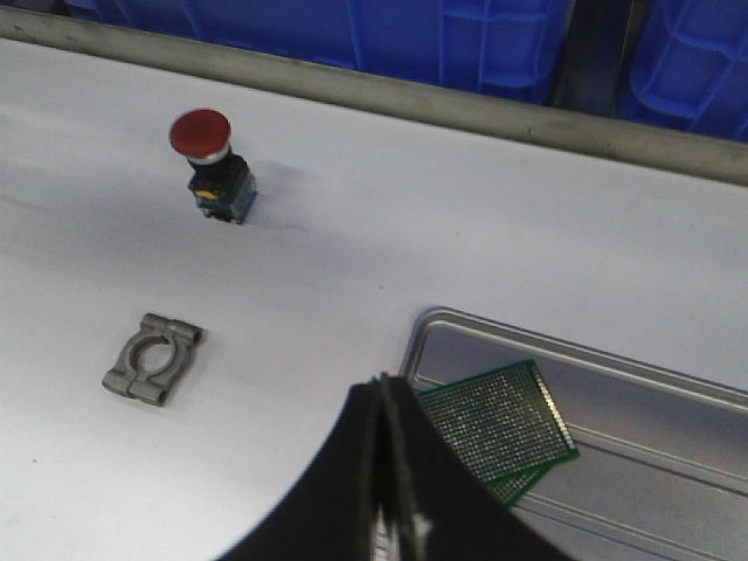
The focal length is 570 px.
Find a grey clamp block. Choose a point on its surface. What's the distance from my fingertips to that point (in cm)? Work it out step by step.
Where the fingertips would meet: at (382, 423), depth ≈ 11.7 cm
Grey clamp block: at (129, 379), depth ≈ 33.9 cm
Forward = object depth − fingertip depth = 33.9 − 11.7 = 22.2 cm
Right of the fingertips ≈ -14.8 cm
Down from the fingertips ≈ 3.3 cm
Straight-line distance = √(forward² + right² + down²) = √(22.2² + (-14.8)² + 3.3²) = 26.9 cm
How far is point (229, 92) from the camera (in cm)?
47.7
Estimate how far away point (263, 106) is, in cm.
46.7
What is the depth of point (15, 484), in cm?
32.1
